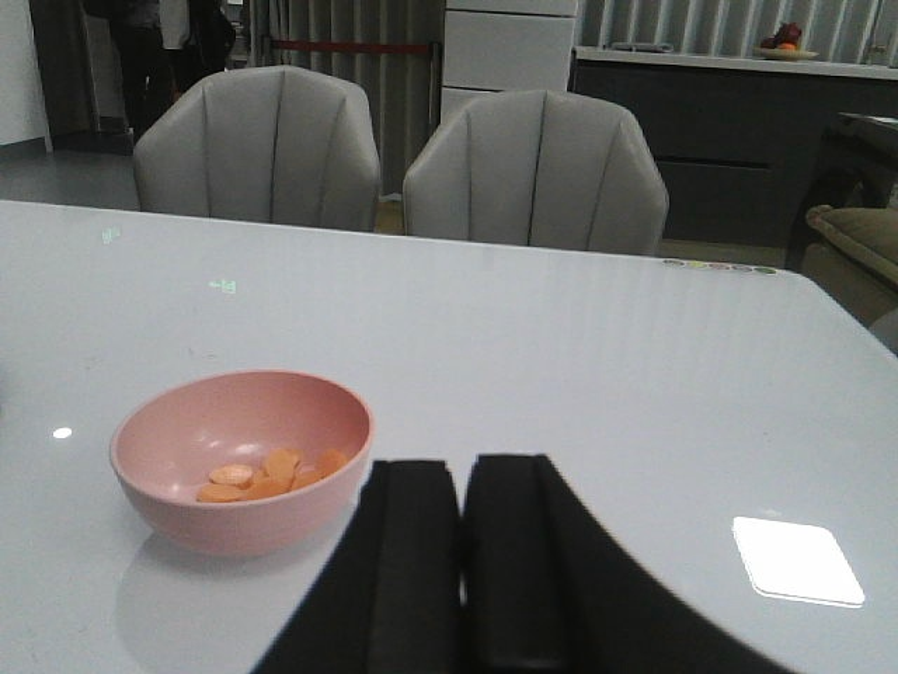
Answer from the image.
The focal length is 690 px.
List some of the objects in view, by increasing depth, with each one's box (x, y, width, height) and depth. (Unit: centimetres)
1. pink bowl: [111, 371, 262, 185], 38.9 cm
2. orange carrot slice: [196, 483, 48, 20], 39.0 cm
3. orange carrot slice: [241, 477, 49, 23], 39.1 cm
4. orange carrot slice: [290, 468, 33, 23], 40.3 cm
5. orange carrot slice: [209, 463, 45, 24], 40.5 cm
6. orange carrot slice: [316, 448, 32, 28], 41.0 cm
7. orange carrot slice: [262, 448, 37, 35], 41.1 cm
8. gray chair: [403, 91, 265, 163], 131.7 cm
9. gray chair: [133, 66, 247, 164], 138.1 cm

